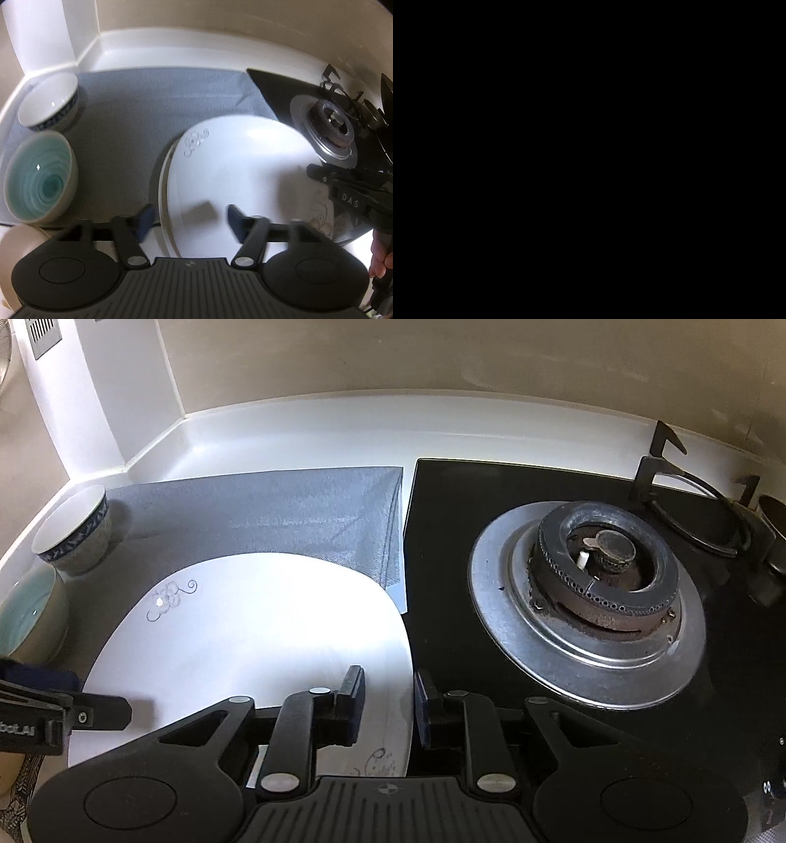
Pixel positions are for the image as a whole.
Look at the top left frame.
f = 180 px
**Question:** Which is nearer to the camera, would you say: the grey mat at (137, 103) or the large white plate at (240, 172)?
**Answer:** the large white plate

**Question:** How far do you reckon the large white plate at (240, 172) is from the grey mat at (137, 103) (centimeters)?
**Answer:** 17.4 cm

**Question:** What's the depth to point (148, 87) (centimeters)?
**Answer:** 26.8 cm

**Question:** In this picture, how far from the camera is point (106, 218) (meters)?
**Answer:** 0.173 m

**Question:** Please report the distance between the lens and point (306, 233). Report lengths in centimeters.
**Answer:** 7.7 cm

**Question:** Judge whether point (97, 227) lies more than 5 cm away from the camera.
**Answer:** yes

